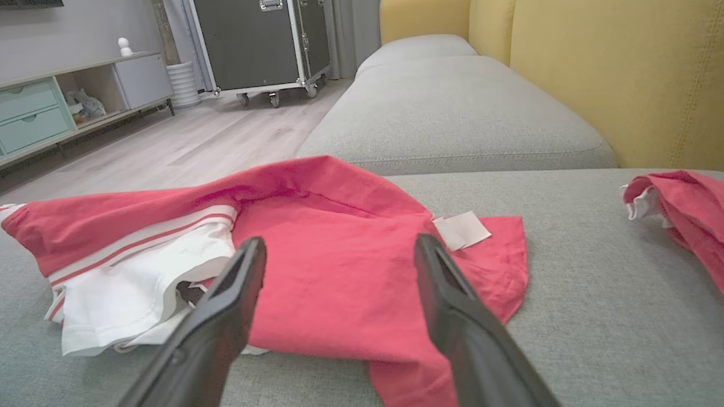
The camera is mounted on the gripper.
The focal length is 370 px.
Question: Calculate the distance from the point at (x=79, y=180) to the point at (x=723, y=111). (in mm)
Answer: approximately 2241 mm

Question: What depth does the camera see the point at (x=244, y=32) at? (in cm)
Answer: approximately 249.4 cm

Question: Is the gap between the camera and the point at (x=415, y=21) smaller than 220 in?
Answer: yep

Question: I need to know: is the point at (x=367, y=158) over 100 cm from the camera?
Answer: nope

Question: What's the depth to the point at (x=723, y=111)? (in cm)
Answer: approximately 48.9 cm

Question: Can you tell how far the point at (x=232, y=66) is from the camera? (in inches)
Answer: approximately 102.8 in

